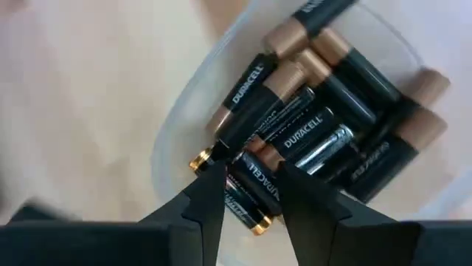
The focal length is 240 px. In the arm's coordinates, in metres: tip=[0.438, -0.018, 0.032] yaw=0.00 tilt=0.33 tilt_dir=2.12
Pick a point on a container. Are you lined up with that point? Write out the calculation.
Container: at (182, 140)
Going straight down, the gripper lands at: (258, 170)
Error right in the image ≈ -0.049 m
Error up in the image ≈ 0.011 m
Image right, in the arm's axes = (cos(yaw), sin(yaw)) = (cos(0.00), sin(0.00)) = (1.000, 0.000)
Image up, in the arm's axes = (-sin(yaw), cos(yaw)) = (0.000, 1.000)
Move = error right × image right + error up × image up = -0.049 × (1.000, 0.000) + 0.011 × (0.000, 1.000) = (-0.049, 0.011) m
New position = tip + move = (0.438, -0.018) + (-0.049, 0.011) = (0.389, -0.007) m
Length of the move = √((-0.049)² + 0.011²) = 0.050 m
Lined up (within 0.02 m)? 0.050 ≥ 0.02, so no
